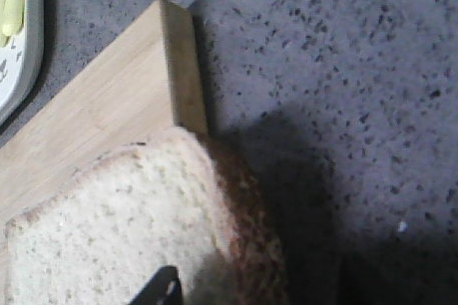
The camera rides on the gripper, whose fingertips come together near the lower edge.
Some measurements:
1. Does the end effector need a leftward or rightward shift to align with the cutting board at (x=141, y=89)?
Left, judging by the image.
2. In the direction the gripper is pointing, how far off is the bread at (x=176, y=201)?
Around 28 millimetres forward.
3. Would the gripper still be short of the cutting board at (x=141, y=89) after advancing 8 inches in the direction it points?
No
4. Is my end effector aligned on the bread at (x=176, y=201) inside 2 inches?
Yes
